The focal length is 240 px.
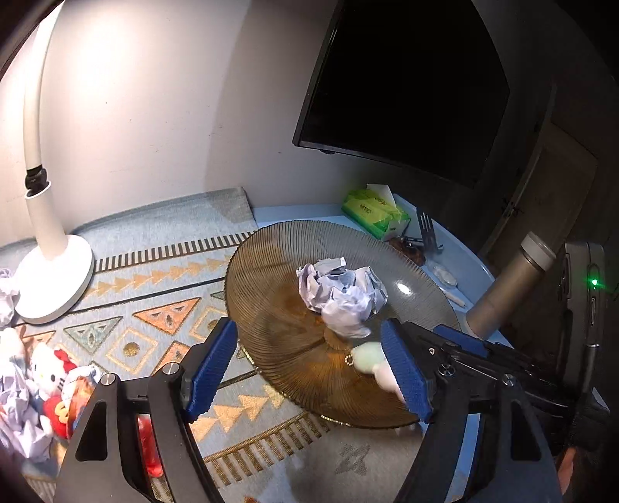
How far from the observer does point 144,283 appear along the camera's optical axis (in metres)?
0.244

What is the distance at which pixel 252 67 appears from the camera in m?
0.266

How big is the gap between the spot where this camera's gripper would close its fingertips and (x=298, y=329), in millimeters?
131

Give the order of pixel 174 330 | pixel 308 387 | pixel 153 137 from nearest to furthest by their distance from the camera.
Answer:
1. pixel 308 387
2. pixel 174 330
3. pixel 153 137

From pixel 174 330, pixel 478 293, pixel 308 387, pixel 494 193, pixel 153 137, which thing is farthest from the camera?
pixel 494 193

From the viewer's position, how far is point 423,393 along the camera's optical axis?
64 millimetres

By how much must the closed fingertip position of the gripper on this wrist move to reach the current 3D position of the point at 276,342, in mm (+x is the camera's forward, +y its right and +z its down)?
(97, -30, 50)

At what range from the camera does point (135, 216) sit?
1.014 ft

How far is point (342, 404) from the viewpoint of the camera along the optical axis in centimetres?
18.3

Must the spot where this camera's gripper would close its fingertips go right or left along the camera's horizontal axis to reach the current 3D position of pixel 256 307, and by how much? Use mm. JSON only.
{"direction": "left", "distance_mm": 50}

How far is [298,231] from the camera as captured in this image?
11.92 inches

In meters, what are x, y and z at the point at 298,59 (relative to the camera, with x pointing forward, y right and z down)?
(0.287, -0.013, -0.324)

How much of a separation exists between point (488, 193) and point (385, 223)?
1177 millimetres

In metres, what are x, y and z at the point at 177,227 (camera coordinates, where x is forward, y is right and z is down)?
(0.337, -0.205, -0.049)

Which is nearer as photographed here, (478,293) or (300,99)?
(300,99)

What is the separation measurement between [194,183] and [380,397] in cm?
39.6

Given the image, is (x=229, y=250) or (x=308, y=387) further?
(x=229, y=250)

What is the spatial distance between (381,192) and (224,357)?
0.508 meters

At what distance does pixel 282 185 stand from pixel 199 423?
41.8 cm

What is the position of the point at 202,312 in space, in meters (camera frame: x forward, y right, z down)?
(0.245, -0.117, 0.060)

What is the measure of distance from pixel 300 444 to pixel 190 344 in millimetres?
145

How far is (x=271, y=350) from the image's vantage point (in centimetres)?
21.3

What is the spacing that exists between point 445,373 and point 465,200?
50.27 inches

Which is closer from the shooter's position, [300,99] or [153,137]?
[153,137]

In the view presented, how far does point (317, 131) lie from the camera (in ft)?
0.968

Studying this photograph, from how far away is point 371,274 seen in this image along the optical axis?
11.71 inches

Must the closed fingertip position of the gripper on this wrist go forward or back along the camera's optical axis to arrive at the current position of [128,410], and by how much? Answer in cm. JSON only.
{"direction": "back", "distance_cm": 7.5}
